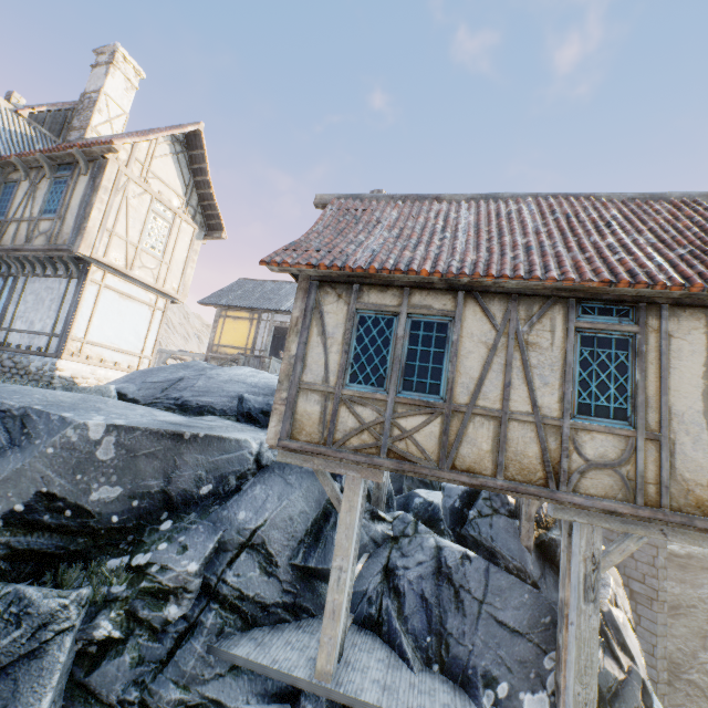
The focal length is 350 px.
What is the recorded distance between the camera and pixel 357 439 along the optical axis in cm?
548

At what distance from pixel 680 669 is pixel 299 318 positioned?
23.1m

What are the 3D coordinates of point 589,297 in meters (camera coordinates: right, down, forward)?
(3.42, -0.83, 5.16)

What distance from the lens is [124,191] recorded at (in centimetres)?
1093

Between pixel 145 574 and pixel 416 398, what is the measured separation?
4.86 m

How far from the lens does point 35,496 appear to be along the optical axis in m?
4.98

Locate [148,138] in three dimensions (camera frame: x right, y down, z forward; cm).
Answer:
(-623, -653, 1074)

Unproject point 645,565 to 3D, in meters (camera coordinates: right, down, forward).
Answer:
(11.22, 8.15, 13.62)

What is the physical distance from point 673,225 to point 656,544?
13323 mm

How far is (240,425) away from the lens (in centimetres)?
727

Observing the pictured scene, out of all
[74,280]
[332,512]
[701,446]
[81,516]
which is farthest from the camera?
[74,280]

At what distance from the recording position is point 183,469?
6.02 meters

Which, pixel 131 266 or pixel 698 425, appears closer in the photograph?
pixel 698 425

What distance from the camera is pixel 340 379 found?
18.7ft

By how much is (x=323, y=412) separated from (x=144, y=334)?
31.6 ft

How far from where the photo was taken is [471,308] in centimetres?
554

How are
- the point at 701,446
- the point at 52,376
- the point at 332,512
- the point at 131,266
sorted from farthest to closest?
the point at 131,266, the point at 52,376, the point at 332,512, the point at 701,446

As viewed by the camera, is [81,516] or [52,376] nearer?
[81,516]

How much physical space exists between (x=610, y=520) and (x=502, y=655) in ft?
9.03

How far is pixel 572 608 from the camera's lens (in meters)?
4.68

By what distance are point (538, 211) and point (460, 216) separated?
1.55 m

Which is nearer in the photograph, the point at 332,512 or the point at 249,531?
the point at 249,531

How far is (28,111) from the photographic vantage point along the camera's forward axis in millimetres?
13609
